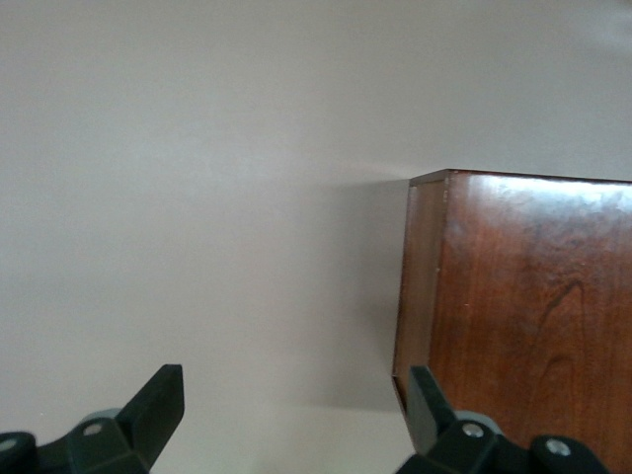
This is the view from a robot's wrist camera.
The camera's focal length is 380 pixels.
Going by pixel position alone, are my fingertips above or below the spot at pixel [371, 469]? The fingertips appear above the spot at pixel [371, 469] in the camera image.
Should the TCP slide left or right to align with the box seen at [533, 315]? My answer: right.
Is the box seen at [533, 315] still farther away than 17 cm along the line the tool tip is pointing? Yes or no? yes
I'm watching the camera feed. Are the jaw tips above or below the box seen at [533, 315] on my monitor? In the picture, the jaw tips are below the box seen at [533, 315].
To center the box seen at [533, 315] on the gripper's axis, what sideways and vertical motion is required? Shift 25.5 cm to the right and 4.6 cm down.
